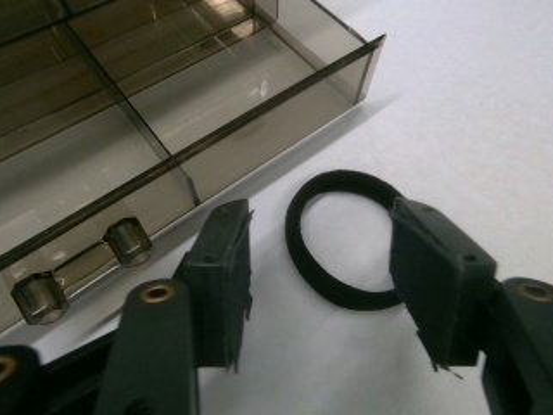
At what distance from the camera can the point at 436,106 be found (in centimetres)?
15.4

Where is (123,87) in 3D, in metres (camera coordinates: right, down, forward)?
(-0.060, -0.048, 0.149)

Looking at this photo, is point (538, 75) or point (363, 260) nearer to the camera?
point (363, 260)

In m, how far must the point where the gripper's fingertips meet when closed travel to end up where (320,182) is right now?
0.025

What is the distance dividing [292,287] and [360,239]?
0.093ft

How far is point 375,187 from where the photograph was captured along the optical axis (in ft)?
0.435

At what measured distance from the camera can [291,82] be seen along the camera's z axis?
6.05 inches

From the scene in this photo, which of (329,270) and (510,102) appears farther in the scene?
(510,102)

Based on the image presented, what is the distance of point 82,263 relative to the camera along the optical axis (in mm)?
100

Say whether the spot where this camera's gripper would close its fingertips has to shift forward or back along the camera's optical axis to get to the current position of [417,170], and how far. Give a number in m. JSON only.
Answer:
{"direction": "forward", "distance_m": 0.026}

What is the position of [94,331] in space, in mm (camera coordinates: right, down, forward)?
(-54, 36, 110)

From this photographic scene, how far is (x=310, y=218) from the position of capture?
0.423 ft

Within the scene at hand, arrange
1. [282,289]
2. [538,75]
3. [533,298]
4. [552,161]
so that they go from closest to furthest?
[533,298]
[282,289]
[552,161]
[538,75]

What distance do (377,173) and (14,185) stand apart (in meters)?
0.128

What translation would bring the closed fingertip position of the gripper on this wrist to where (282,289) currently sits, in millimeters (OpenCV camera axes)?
(-9, 18, 4)

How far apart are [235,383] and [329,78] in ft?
0.311

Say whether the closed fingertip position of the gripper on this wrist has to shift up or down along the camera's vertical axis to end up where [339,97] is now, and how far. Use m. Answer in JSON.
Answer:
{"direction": "up", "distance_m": 0.047}

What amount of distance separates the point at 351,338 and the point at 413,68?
0.390 feet

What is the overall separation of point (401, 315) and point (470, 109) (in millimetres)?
93

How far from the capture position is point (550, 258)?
0.126 m

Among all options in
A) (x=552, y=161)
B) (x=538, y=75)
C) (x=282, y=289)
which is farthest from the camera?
(x=538, y=75)

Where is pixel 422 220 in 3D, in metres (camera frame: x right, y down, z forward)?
(0.032, 0.003, 0.081)

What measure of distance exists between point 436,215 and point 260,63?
0.351 feet

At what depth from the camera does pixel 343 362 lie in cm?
10.9

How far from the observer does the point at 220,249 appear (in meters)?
0.071

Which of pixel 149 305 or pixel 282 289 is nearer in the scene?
pixel 149 305

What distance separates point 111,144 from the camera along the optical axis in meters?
0.139
